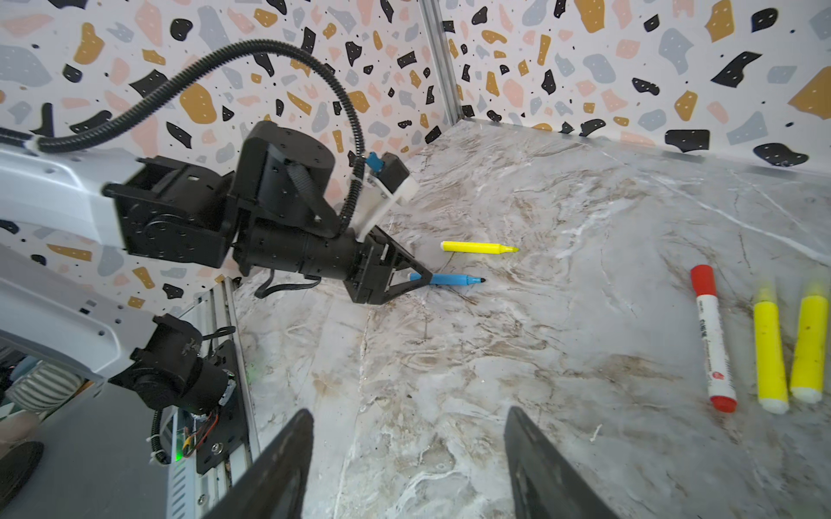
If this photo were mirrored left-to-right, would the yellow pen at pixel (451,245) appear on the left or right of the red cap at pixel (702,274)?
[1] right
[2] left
1
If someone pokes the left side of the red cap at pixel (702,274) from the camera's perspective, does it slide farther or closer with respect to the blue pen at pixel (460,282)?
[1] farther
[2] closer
1
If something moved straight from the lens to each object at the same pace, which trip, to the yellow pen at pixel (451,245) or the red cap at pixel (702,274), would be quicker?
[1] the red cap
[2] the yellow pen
1
